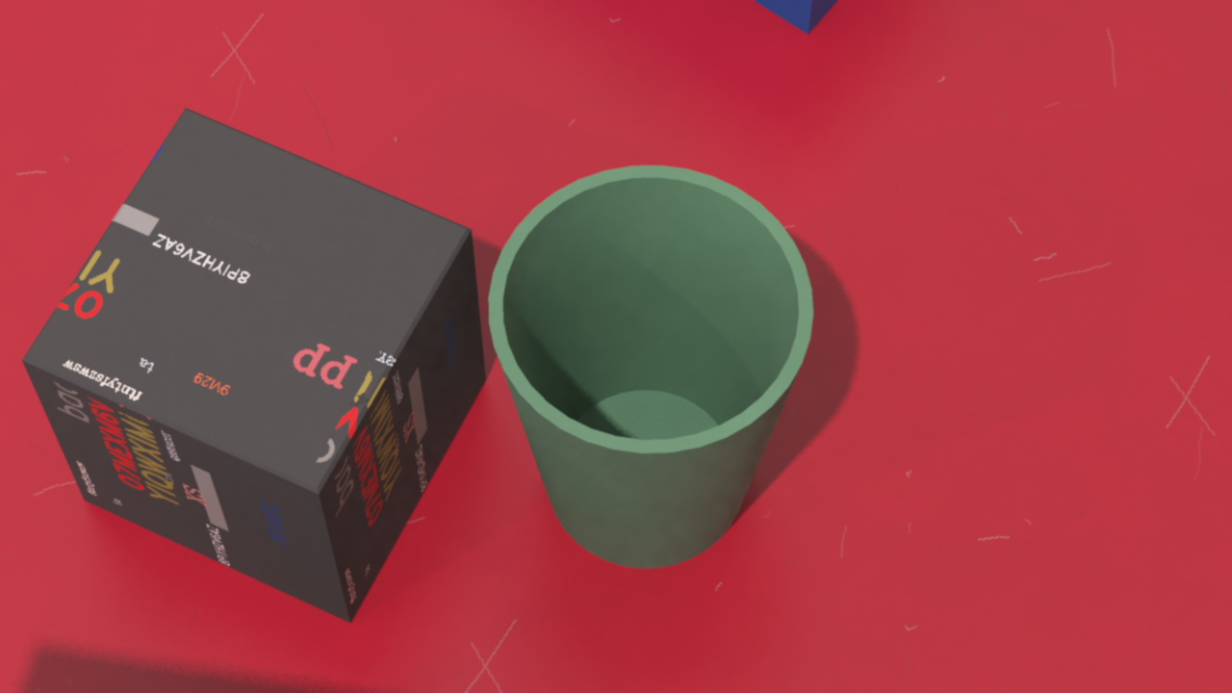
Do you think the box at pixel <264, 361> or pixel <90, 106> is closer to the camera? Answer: The box at pixel <264, 361>
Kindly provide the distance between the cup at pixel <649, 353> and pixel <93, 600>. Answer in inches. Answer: 5.6 inches
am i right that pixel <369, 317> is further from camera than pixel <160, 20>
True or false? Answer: False
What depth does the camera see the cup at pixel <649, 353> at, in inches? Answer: 24.6 inches
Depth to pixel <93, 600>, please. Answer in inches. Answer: 24.3 inches
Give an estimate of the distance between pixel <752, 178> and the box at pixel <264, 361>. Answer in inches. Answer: 6.3 inches
